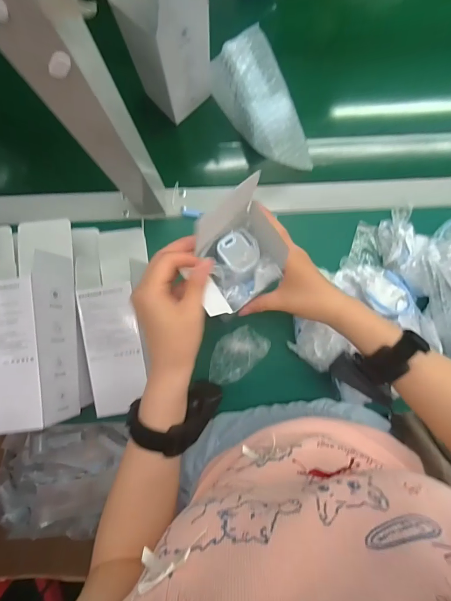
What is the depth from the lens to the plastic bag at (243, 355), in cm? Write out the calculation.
Opposite edges: (209, 380), (258, 333)
True size parallel to the image plane ≈ 9.5 cm
Apparent size = sqrt((258 - 209)^2 + (380 - 333)^2) = 68 px
Focal length ≈ 350 px
Distance = focal length * true size / apparent size = 350 * 9.5 / 68 = 48.9 cm
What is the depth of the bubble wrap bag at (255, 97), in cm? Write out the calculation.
Opposite edges: (252, 25), (311, 170)
True size parallel to the image plane ≈ 21.3 cm
Apparent size = sqrt((311 - 252)^2 + (170 - 25)^2) = 157 px
Distance = focal length * true size / apparent size = 350 * 21.3 / 157 = 47.5 cm
